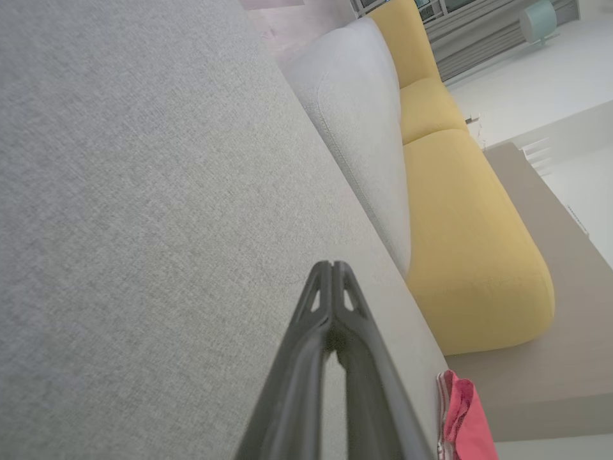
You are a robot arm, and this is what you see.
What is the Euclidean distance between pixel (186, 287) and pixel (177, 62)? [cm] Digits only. 16.1
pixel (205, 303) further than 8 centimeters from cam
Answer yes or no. Yes.
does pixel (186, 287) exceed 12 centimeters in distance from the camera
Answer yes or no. Yes.
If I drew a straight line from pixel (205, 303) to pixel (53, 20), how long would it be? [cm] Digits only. 16.8
